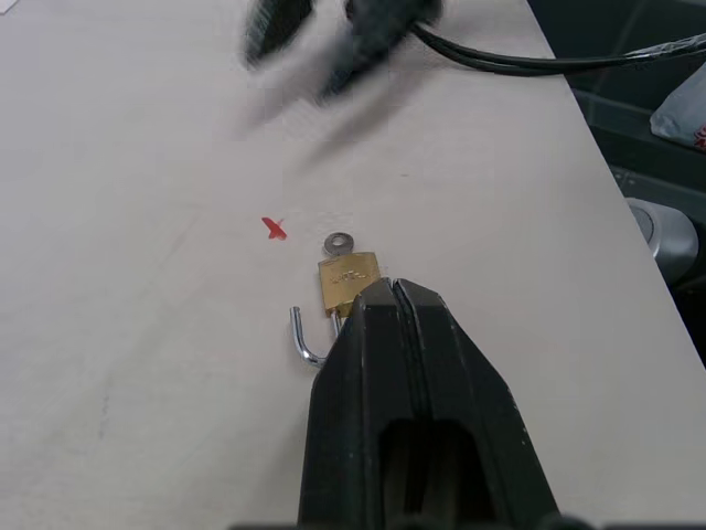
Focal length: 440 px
- the point at (x=498, y=30) vs the point at (x=608, y=190), which is further away
Use a full sentence.
- For the point at (x=498, y=30) versus the point at (x=608, y=190), the deeper object is the point at (x=498, y=30).
- Please give distance of the point at (x=350, y=341) from the point at (x=227, y=205). Use a full sentence.
- The point at (x=227, y=205) lies at a distance from the point at (x=350, y=341) of about 0.139 meters.
- In terms of distance to the camera, which is greater: the point at (x=495, y=62) or the point at (x=650, y=290)? Use a full sentence.
- Between the point at (x=495, y=62) and the point at (x=650, y=290), the object deeper in the scene is the point at (x=495, y=62).
- Does the point at (x=350, y=341) or the point at (x=227, y=205) sit farther from the camera? Use a full sentence.
- Out of the point at (x=350, y=341) and the point at (x=227, y=205), the one further from the camera is the point at (x=227, y=205).
- Estimate how far from the lens the point at (x=277, y=157) is. Use a full sentence.
- In this image, the depth of the point at (x=277, y=157) is roughly 0.217 meters.
